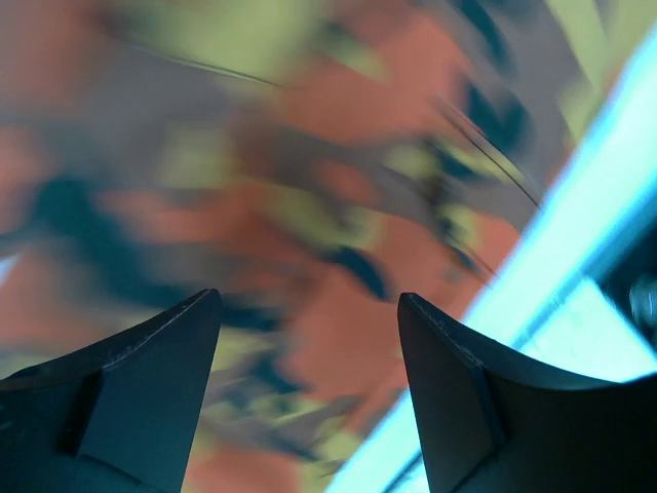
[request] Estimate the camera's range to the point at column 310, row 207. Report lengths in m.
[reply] 0.213 metres
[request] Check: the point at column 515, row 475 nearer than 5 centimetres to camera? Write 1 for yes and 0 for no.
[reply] 0
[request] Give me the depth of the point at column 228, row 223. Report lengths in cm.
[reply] 20.5 centimetres
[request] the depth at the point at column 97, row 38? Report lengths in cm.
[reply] 17.4 centimetres
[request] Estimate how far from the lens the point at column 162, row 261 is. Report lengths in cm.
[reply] 20.1 centimetres
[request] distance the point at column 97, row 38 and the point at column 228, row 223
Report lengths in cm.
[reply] 9.9 centimetres
